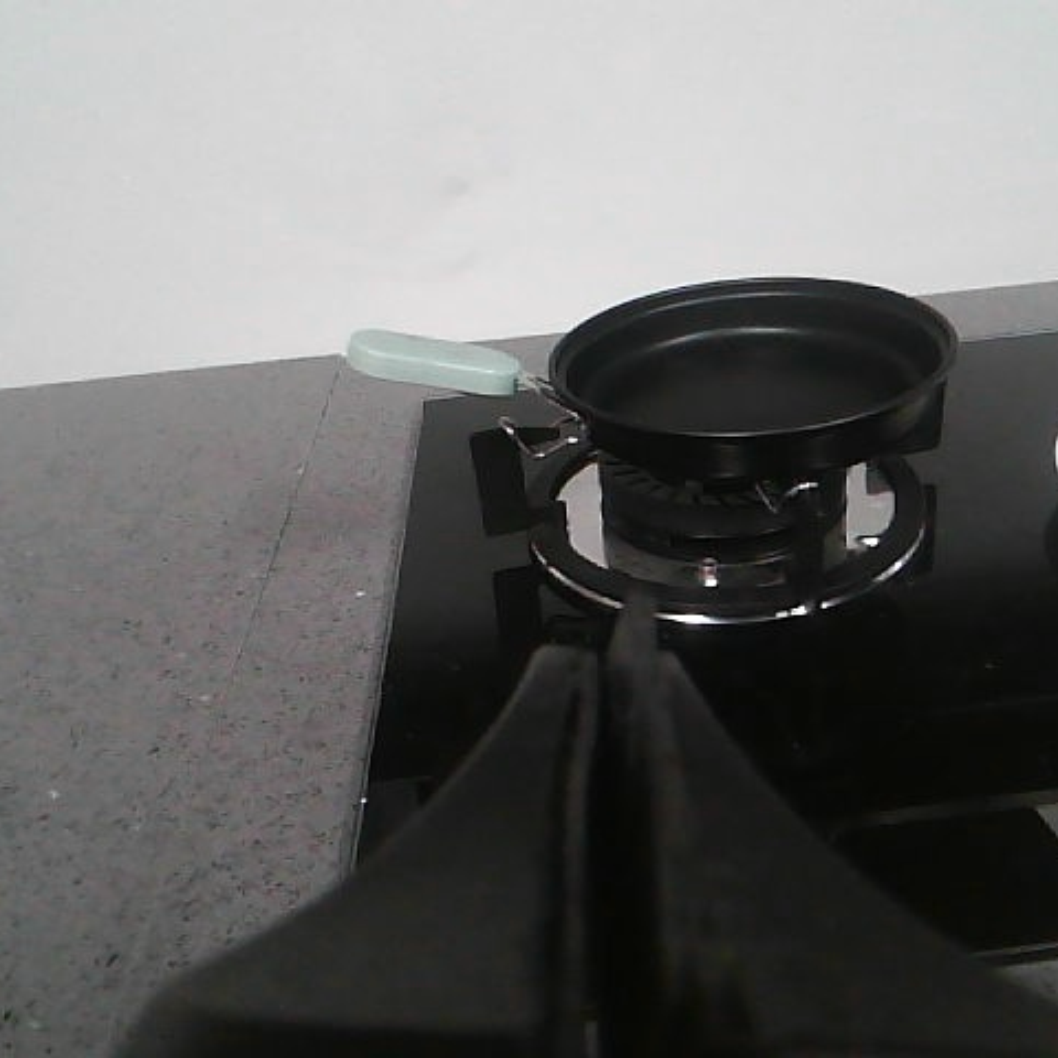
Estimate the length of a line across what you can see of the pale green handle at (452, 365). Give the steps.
Actual span ≈ 6.5 cm
Edge pixels: (347, 349), (521, 376)
Apparent span = √((521 - 347)² + (376 - 349)²) = 176 px
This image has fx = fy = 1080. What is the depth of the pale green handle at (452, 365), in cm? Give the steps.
Depth = focal length × actual span / apparent span = 1080 × 6.5 / 176 = 39.9 cm
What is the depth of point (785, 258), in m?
0.734
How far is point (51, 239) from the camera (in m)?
0.677
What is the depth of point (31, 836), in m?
0.358
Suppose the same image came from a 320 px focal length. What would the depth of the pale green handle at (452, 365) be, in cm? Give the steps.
Depth = focal length × actual span / apparent span = 320 × 6.5 / 176 = 11.8 cm
